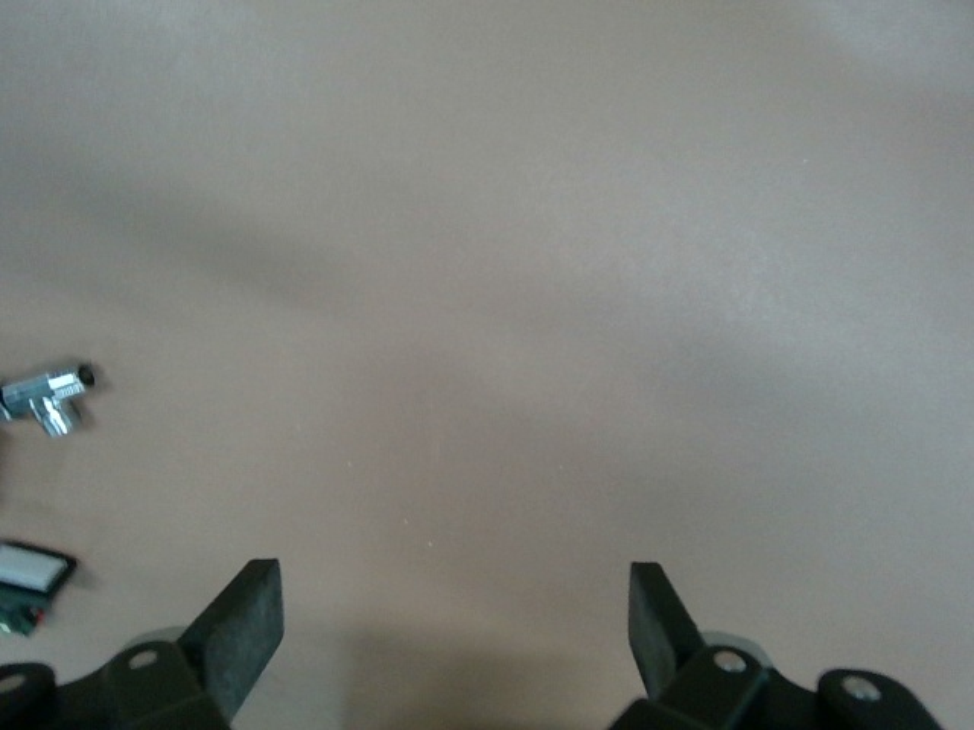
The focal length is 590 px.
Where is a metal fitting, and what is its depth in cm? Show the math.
Pixel: (41, 396)
Opposite edges: (41, 372), (57, 437)
Span in the image = √((57 - 41)² + (437 - 372)²) = 67 px
Actual span ≈ 4.1 cm
Depth = focal length × actual span / span in the image = 590 × 4.1 / 67 = 36.1 cm
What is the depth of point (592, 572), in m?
0.453
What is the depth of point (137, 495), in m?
0.391
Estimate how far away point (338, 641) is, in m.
0.447
